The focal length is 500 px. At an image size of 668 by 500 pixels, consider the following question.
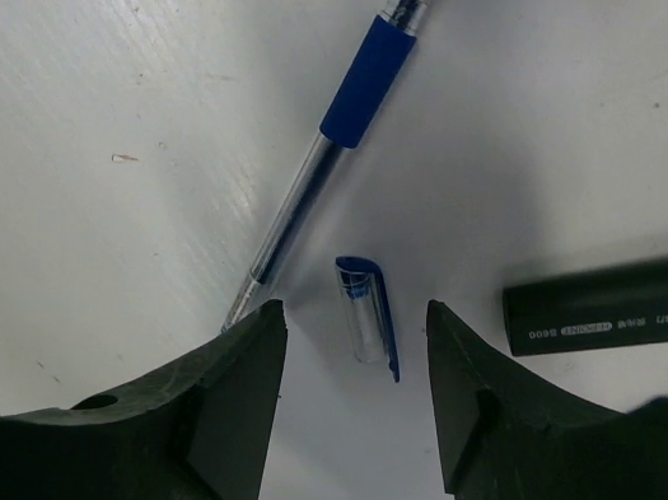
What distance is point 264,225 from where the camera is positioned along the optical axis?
0.141 metres

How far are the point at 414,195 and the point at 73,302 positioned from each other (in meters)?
0.110

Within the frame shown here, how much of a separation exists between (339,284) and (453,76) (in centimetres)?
6.6

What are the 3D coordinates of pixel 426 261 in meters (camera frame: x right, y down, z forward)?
(0.027, 0.003, 0.144)

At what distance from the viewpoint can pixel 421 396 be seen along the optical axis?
0.565 ft

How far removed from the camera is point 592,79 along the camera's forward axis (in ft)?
0.374

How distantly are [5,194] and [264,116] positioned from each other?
7.6 centimetres

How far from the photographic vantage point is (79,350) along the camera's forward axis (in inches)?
6.73

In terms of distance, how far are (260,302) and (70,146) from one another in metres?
0.065

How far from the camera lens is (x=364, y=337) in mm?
159

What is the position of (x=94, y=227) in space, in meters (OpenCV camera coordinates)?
(-0.067, -0.006, 0.145)

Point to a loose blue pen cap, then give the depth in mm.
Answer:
[367, 311], 152 mm

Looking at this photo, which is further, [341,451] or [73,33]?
[341,451]

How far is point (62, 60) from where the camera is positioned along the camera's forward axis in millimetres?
122

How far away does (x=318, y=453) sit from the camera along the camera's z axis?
19.1 cm

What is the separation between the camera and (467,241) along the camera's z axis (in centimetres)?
13.9

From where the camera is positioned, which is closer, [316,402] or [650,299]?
[650,299]

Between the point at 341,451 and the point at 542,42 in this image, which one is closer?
the point at 542,42
